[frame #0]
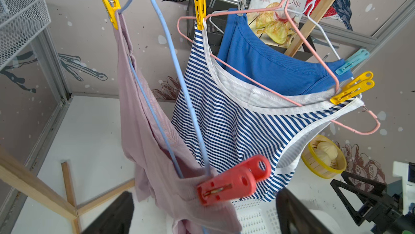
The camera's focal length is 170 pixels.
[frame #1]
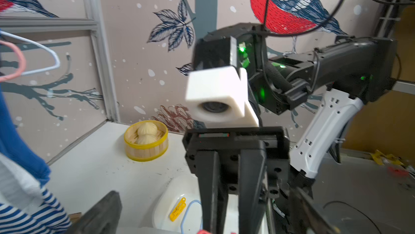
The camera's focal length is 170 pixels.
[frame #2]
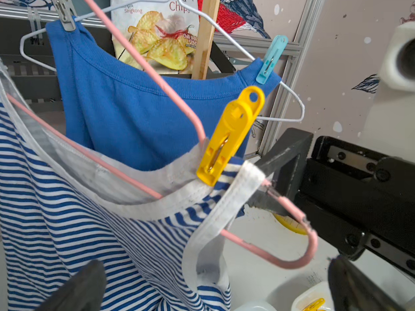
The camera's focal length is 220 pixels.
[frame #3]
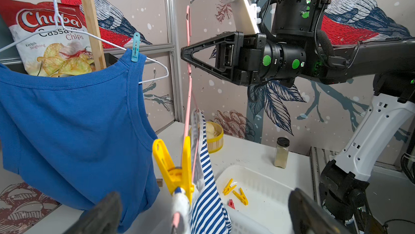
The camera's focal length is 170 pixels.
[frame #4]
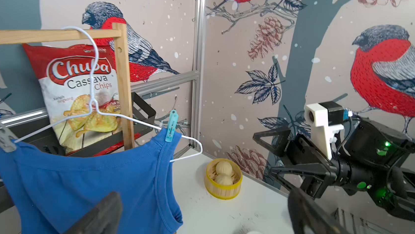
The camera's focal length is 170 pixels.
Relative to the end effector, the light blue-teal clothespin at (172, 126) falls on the left.
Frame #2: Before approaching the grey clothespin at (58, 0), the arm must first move 170 mm left and 108 mm up.
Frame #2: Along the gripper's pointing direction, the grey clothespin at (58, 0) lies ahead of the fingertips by 221 mm.
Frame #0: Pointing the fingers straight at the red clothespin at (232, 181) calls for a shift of 17 mm right and 12 mm up.
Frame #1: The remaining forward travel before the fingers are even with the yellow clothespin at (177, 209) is 213 mm.
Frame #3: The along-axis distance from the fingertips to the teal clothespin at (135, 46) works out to 300 mm.
